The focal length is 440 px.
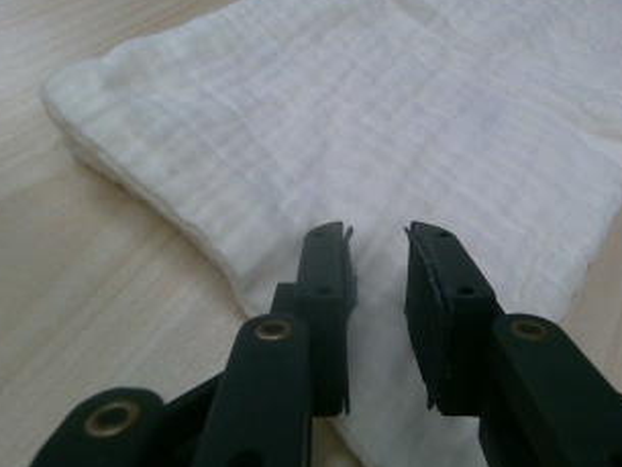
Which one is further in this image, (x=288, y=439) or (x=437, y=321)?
(x=437, y=321)

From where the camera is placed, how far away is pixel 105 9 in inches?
6.52

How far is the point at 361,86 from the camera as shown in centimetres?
15.2

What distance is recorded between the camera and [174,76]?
0.382ft

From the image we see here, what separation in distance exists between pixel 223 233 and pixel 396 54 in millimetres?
111

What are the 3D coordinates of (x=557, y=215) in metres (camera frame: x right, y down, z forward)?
(0.077, -0.006, 0.134)

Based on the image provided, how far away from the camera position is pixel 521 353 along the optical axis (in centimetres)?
6.1

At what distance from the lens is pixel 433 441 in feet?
0.27

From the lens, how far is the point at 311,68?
14.9 cm

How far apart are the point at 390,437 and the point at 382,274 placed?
33mm

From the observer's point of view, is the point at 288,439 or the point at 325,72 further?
the point at 325,72

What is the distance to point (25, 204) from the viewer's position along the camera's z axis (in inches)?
4.71

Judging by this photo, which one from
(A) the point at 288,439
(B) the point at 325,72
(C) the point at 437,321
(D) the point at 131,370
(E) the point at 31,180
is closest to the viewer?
(A) the point at 288,439

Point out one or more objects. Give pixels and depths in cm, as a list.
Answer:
- cloth [392, 119]: 14.6 cm

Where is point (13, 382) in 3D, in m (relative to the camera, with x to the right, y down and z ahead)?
(-0.063, 0.032, 0.097)

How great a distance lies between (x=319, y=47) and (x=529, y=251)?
0.10 m

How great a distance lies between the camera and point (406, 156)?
0.14m

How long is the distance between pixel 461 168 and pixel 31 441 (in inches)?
5.14
